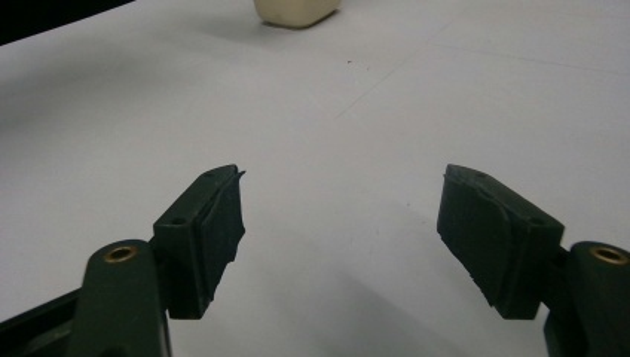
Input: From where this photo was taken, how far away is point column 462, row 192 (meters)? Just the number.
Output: 0.089
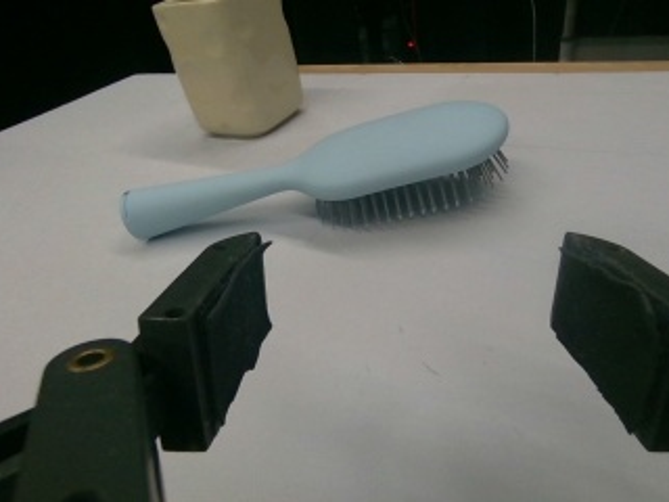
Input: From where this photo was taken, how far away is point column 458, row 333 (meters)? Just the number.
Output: 0.177
